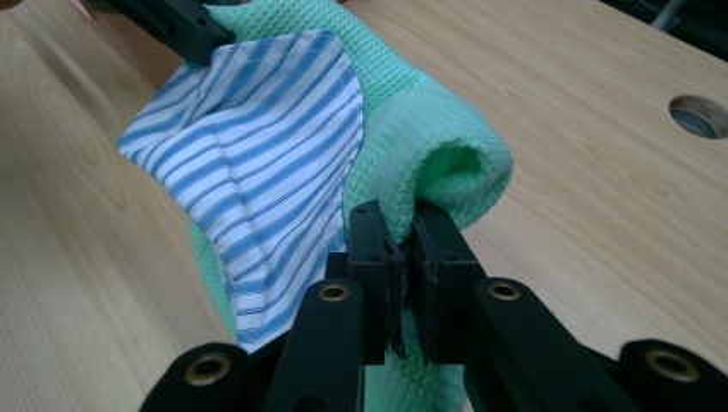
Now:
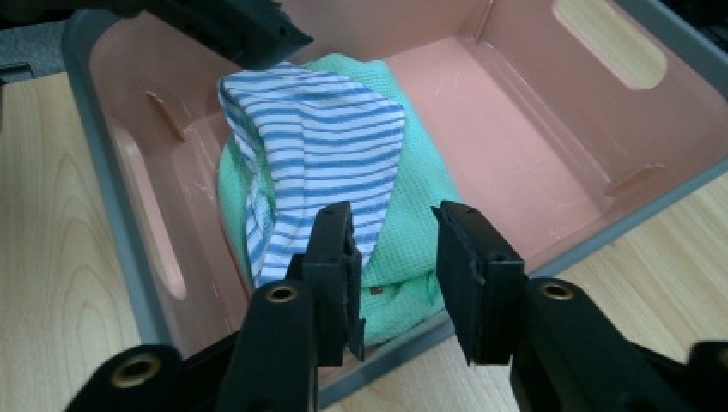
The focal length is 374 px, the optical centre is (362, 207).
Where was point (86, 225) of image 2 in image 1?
[39, 58]
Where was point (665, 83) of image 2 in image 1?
out of view
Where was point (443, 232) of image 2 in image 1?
on the gripper
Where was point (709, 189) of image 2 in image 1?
out of view
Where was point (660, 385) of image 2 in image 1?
on the gripper
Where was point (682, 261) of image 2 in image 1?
[411, 0]
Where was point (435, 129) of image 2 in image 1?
out of view
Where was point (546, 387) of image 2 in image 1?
on the gripper
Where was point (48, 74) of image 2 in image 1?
out of view
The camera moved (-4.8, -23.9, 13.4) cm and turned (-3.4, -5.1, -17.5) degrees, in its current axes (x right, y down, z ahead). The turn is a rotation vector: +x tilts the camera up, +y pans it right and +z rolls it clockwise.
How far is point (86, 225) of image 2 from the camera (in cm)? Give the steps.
Same point in image 1: (39, 58)
Lens distortion: small
Without the rotation = (39, 58) rotated by (3.4, 5.1, 17.5) degrees = (143, -41)
Shift in y = -41 - 225 = -266 px
Pixels from centre = -41 - 207 = -248 px
Depth = (focal length · move down - pixels from centre · move ahead) / shift = (374 · (-23.9) - (-248) · 13.4) / (-266) = (-8938.6 - (-3323.2)) / (-266) = -5615.4 / (-266) = 21.1 cm
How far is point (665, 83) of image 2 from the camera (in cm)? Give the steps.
Same point in image 1: out of view, so can't triangulate
Estimated depth ≈ 19.7 cm
